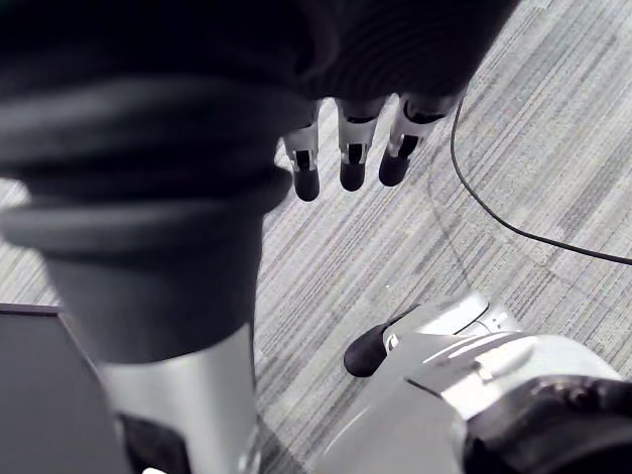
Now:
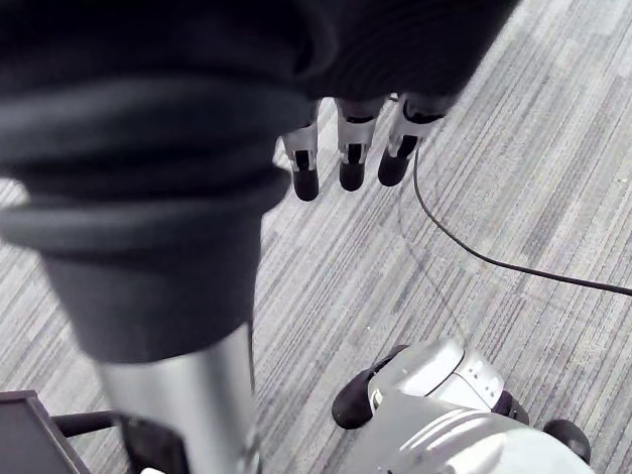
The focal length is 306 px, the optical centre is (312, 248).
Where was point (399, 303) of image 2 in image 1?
[422, 265]
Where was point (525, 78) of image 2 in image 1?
[590, 38]
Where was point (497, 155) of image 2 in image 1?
[547, 120]
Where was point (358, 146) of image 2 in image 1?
on the gripper
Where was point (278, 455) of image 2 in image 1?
[289, 392]
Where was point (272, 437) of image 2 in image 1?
[284, 376]
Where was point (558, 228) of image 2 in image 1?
[602, 203]
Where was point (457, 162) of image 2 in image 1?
[503, 124]
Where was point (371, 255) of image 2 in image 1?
[398, 215]
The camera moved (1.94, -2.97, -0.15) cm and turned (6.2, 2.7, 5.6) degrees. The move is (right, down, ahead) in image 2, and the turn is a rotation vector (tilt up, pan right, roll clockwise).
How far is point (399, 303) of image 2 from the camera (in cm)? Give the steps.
Match in image 1: (422, 265)
Lens distortion: small
Without the rotation = (422, 265) rotated by (-6.2, -2.7, -5.6) degrees = (410, 288)
Shift in y = 288 - 303 = -15 px
Pixels from centre = 288 - 248 = 40 px
Depth = (focal length · move down - pixels from centre · move ahead) / shift = (306 · (-2.97) - 40 · (-0.15)) / (-15) = (-908.82 - (-6)) / (-15) = -902.82 / (-15) = 60.2 cm
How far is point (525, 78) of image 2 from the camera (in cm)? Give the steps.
Match in image 1: (590, 38)
Lens distortion: too large to triangulate
Depth ≈ 64.0 cm
